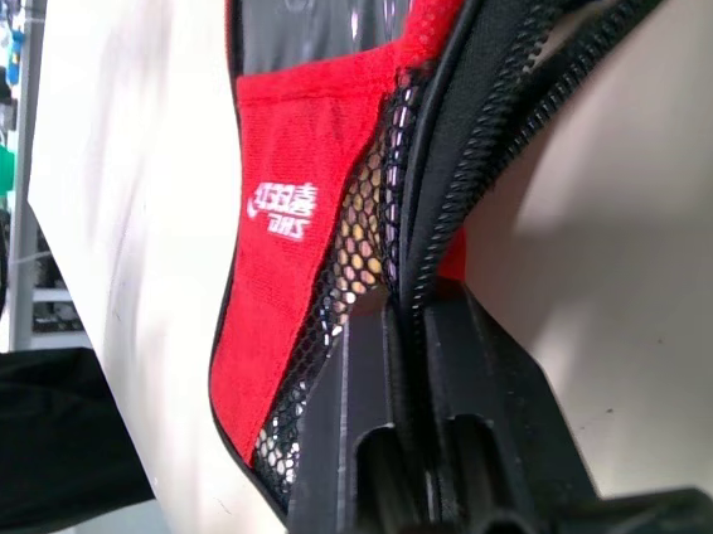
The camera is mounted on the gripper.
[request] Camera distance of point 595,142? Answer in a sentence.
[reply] Point 595,142 is at a depth of 0.093 metres.
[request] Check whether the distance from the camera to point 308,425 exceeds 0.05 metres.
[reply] Yes
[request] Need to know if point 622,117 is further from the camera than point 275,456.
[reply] No
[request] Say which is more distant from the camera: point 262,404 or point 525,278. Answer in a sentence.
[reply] Measured from the camera, the farther of point 262,404 and point 525,278 is point 262,404.
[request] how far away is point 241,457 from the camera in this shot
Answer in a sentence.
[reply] Point 241,457 lies at roughly 0.146 metres from the camera.
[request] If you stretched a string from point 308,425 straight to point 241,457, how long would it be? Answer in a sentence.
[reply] The straight-line distance between point 308,425 and point 241,457 is 0.091 metres.
